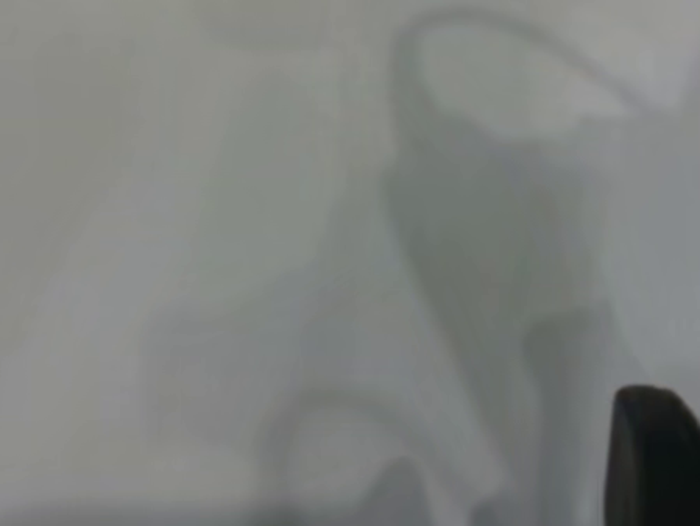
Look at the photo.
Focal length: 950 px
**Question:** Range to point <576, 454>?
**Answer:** about 8.6 inches

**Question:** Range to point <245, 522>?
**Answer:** about 7.8 inches

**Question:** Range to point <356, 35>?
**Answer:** about 9.6 inches

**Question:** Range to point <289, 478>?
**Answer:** about 8.0 inches

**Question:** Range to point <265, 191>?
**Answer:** about 8.8 inches

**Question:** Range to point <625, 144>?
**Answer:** about 10.0 inches

